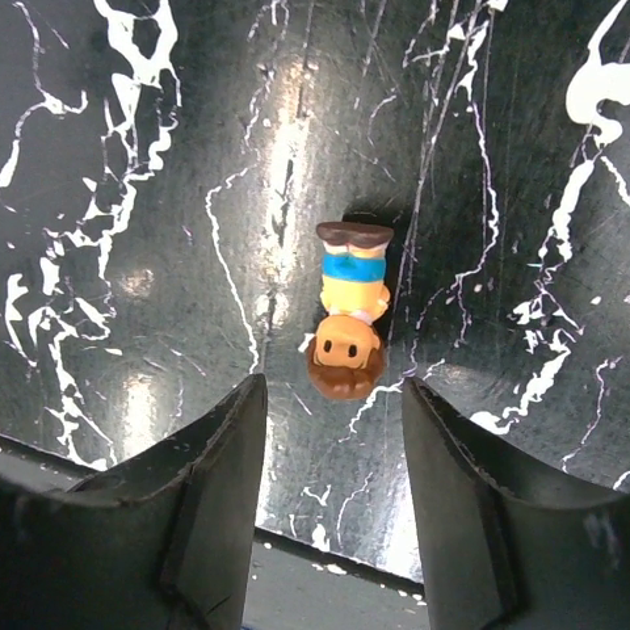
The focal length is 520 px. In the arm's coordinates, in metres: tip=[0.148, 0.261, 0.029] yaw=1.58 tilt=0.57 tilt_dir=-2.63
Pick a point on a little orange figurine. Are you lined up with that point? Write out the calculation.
Little orange figurine: at (344, 355)
Going straight down, the gripper lands at: (333, 387)
Error right in the image ~ 0.003 m
Error up in the image ~ 0.011 m
Image right, in the arm's axes = (cos(yaw), sin(yaw)) = (cos(1.58), sin(1.58)) = (-0.009, 1.000)
Image up, in the arm's axes = (-sin(yaw), cos(yaw)) = (-1.000, -0.009)
Move = error right * image right + error up * image up = 0.003 * (-0.009, 1.000) + 0.011 * (-1.000, -0.009) = (-0.011, 0.003) m
New position = tip + move = (0.148, 0.261) + (-0.011, 0.003) = (0.137, 0.264) m
Distance to move = sqrt((-0.011)**2 + 0.003**2) = 0.011 m
Lined up (within 0.02 m)? 0.011 < 0.02, so yes
